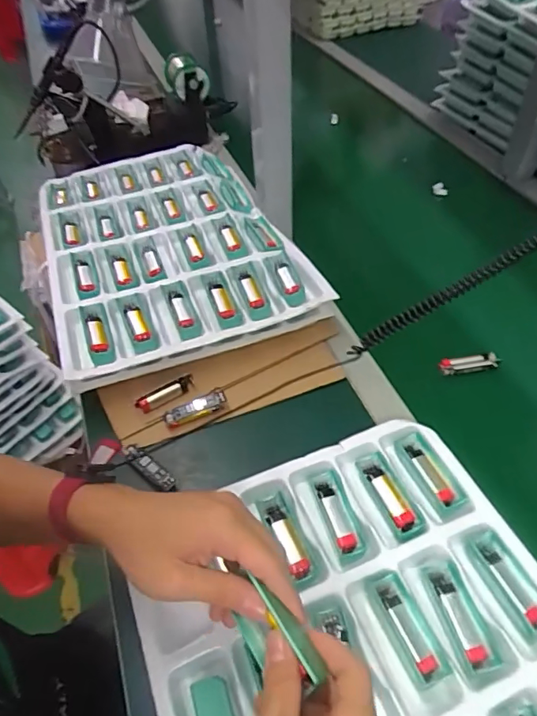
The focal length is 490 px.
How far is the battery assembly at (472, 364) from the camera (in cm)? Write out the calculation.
Opposite edges: (438, 368), (500, 360)
Physical span ≈ 7.3 cm
Span in the image = √((500 - 438)² + (368 - 360)²) = 63 px
Depth = focal length · physical span / span in the image = 490 · 7.3 / 63 = 56.8 cm
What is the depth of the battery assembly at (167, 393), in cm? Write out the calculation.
Opposite edges: (136, 408), (192, 379)
Physical span ≈ 7.1 cm
Span in the image = √((192 - 136)² + (408 - 379)²) = 63 px
Depth = focal length · physical span / span in the image = 490 · 7.1 / 63 = 55.2 cm
